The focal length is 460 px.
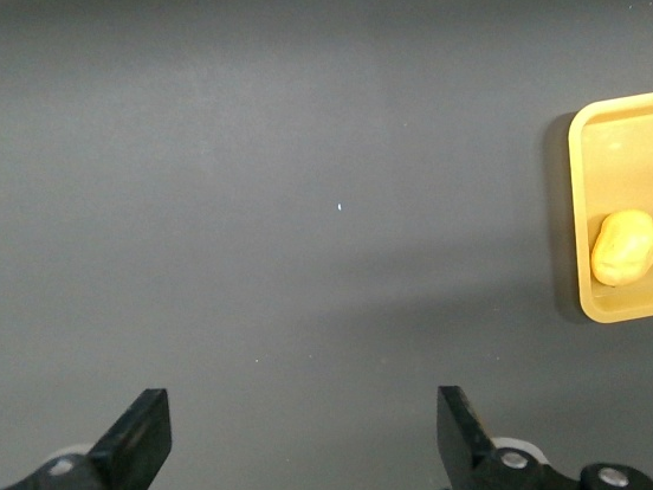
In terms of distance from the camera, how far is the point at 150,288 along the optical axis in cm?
55.8

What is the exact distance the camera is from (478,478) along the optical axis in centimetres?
9.9

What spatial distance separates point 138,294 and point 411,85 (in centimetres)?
40.7

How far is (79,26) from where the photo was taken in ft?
1.664

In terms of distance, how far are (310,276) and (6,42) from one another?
0.429 m

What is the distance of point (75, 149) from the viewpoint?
1.735 feet

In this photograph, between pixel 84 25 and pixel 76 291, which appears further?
pixel 76 291

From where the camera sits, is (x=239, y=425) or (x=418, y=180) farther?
(x=239, y=425)

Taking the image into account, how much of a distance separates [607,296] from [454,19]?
383 mm

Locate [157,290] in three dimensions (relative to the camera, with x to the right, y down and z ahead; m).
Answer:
(-0.204, 0.055, 0.558)

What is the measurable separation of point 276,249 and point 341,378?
0.184 m

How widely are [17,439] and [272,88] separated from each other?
0.547 m

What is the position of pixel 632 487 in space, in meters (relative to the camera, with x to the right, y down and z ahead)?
(0.062, 0.049, 0.092)

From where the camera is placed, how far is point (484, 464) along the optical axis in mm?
105

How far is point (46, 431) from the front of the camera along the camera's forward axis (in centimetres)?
58.7

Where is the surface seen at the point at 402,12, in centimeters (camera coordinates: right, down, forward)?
(8.6, -26.1, 51.1)

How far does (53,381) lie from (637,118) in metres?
0.781

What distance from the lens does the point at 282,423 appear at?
591 mm

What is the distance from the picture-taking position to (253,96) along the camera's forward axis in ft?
1.716

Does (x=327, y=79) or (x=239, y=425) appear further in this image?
(x=239, y=425)

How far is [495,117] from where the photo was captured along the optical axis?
0.532m
